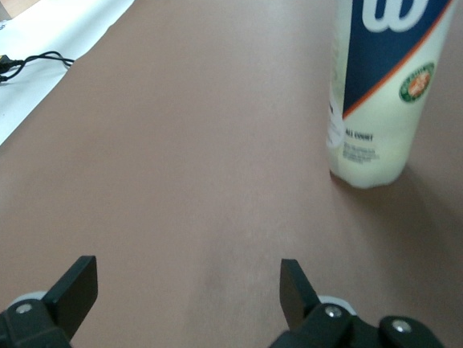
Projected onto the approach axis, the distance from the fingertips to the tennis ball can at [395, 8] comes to 1.3 inches.
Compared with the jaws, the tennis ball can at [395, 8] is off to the right.
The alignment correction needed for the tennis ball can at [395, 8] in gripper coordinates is 4.8 inches right and 5.9 inches up.
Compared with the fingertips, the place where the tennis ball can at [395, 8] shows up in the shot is higher.
